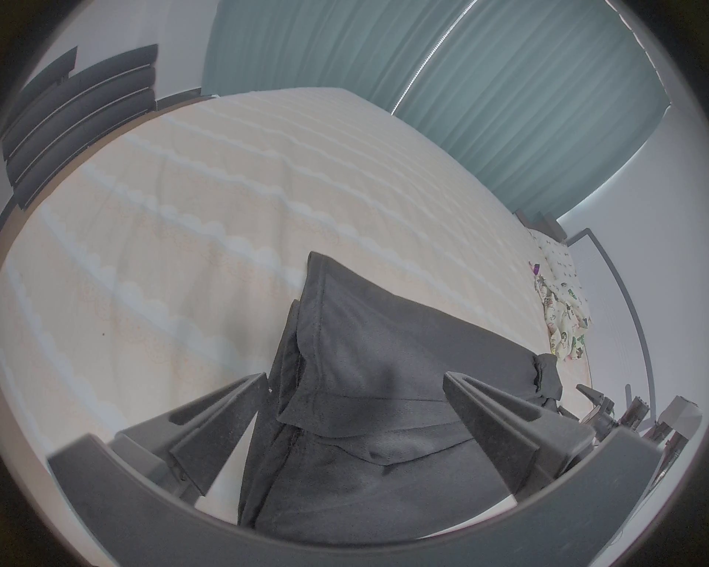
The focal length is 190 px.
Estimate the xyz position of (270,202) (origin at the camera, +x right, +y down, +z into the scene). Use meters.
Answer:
(-0.086, -0.083, 0.179)

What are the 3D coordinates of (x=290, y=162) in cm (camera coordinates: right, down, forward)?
(-8.7, -16.6, 22.8)

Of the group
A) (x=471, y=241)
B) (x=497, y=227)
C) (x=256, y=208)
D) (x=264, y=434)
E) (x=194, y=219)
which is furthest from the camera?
(x=497, y=227)

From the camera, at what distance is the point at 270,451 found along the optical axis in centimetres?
8.4

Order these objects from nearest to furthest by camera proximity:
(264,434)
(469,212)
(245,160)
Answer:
(264,434) < (245,160) < (469,212)

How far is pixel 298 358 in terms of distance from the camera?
12.3cm

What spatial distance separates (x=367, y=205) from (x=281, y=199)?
0.11m

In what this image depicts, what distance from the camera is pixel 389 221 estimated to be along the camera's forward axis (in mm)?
250

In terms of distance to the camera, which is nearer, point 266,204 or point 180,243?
point 180,243

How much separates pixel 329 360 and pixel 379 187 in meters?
0.27

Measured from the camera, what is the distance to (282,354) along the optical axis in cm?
12.0

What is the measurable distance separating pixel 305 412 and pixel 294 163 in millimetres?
279

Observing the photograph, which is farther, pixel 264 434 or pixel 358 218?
pixel 358 218

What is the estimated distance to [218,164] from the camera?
0.579 feet

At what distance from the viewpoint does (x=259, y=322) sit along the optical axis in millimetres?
124

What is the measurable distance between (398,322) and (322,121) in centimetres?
46.1

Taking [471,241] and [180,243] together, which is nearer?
[180,243]

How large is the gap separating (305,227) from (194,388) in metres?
0.16

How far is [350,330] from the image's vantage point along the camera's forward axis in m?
0.14

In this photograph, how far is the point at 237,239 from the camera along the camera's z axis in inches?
5.67

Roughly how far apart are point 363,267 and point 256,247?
0.10 metres

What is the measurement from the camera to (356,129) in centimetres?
41.1

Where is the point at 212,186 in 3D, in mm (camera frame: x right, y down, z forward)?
(-147, -100, 158)
